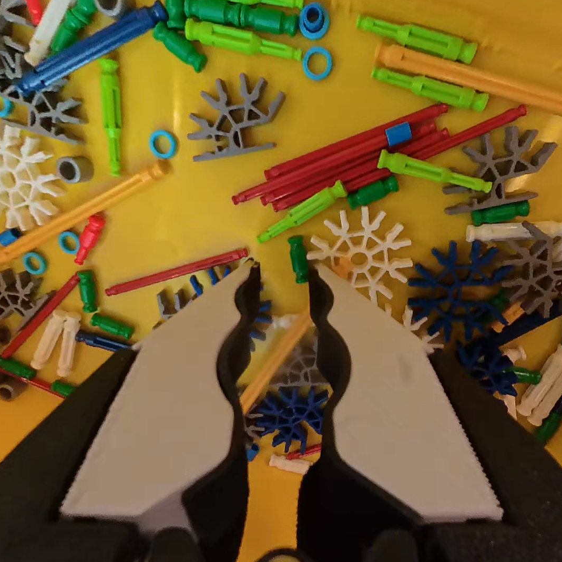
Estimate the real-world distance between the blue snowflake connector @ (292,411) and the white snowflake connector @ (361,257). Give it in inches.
3.0 inches
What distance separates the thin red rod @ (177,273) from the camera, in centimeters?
16.8 centimeters
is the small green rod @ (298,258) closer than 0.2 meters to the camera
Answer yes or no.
yes
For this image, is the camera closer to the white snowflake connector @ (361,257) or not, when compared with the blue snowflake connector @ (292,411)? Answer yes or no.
yes
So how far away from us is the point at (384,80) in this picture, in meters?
0.137 meters
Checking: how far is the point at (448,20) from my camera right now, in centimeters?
12.2 centimeters
